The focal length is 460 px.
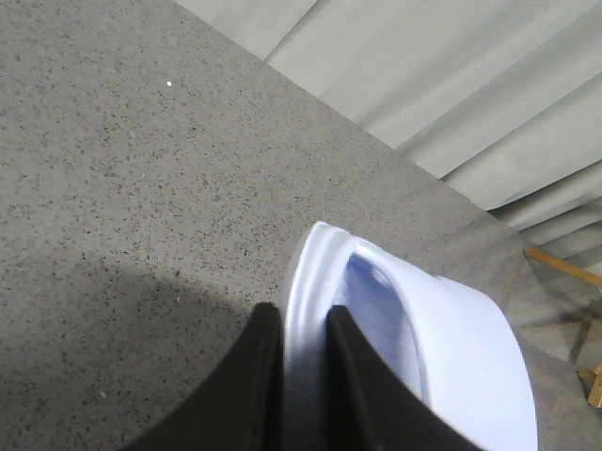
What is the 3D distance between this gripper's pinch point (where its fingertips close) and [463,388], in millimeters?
52

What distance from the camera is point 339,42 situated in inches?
20.88

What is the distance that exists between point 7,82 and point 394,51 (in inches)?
17.10

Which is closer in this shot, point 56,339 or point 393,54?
point 56,339

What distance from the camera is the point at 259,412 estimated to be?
0.230 feet

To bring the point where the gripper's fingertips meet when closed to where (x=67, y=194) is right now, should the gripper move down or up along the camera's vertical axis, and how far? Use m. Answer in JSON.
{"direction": "up", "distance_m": 0.041}

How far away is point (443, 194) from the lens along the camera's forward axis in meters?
0.76

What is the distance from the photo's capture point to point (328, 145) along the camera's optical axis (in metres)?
0.56

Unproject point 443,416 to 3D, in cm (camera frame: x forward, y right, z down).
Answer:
(12.2, 3.7, 5.5)

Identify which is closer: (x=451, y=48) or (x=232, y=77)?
(x=232, y=77)

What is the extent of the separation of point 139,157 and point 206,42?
0.616ft

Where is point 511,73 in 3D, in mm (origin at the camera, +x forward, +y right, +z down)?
(642, 288, -183)

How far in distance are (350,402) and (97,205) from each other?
0.26 m

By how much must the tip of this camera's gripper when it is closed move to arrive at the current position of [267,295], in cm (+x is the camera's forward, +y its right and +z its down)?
(25.2, -2.7, 3.8)

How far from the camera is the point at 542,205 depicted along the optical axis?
0.93m

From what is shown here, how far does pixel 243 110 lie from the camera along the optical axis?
1.526 ft

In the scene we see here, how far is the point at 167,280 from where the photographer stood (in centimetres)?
30.9

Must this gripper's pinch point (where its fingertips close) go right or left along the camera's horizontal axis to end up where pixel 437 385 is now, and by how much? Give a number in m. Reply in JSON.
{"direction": "right", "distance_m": 0.037}

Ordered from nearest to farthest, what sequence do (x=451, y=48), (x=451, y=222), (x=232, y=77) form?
(x=232, y=77) < (x=451, y=48) < (x=451, y=222)

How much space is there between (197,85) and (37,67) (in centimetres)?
14.3

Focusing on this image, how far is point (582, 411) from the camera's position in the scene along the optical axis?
756 mm

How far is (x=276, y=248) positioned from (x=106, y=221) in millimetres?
149

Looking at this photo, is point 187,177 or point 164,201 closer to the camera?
point 164,201

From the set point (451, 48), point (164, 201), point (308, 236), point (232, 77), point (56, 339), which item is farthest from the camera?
point (451, 48)

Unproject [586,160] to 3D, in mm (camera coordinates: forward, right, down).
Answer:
(802, 488, -80)

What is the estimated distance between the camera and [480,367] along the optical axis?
0.14m

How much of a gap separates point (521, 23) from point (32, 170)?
20.75 inches
